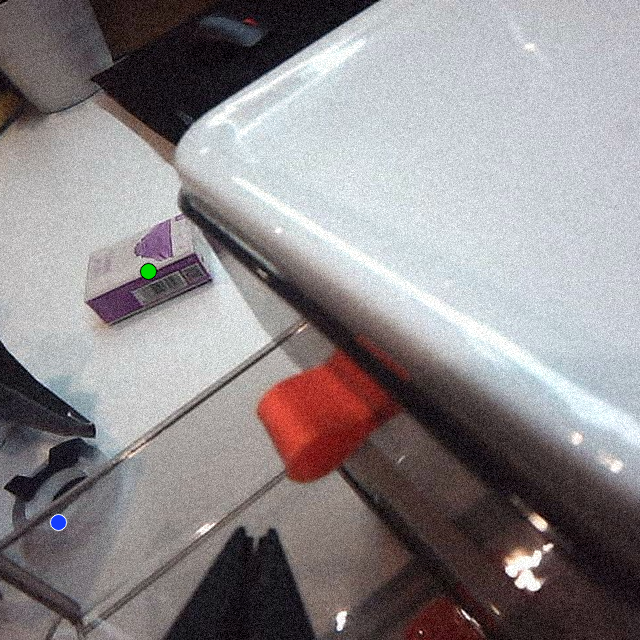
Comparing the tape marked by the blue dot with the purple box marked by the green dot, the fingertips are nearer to the tape.
